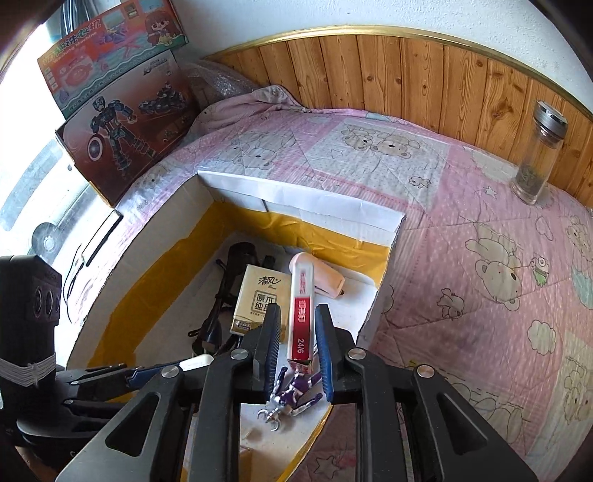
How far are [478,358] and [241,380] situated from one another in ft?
0.800

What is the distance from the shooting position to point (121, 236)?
1.377 feet

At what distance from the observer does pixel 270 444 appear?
0.167 metres

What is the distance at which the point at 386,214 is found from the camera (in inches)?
5.88

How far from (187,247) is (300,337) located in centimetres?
19.7

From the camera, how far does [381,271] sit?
0.207 meters

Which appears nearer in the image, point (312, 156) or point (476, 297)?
point (476, 297)

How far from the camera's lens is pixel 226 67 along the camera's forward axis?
0.509 metres

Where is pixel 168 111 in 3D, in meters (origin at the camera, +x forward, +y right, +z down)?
(0.551, -0.414, -0.452)

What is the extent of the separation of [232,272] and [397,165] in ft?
1.030

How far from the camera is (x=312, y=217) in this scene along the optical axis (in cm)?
19.7

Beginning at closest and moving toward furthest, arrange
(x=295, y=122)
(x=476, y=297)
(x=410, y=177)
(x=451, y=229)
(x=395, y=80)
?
(x=476, y=297), (x=451, y=229), (x=410, y=177), (x=395, y=80), (x=295, y=122)

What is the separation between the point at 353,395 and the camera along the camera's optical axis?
0.216 ft

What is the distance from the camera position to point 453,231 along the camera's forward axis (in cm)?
25.4

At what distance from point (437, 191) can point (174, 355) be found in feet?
1.450

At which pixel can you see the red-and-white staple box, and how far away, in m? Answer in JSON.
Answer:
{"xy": [301, 315], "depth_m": 0.130}

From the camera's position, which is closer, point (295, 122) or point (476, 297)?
point (476, 297)

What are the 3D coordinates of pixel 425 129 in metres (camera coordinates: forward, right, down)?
(0.398, 0.291, -0.274)
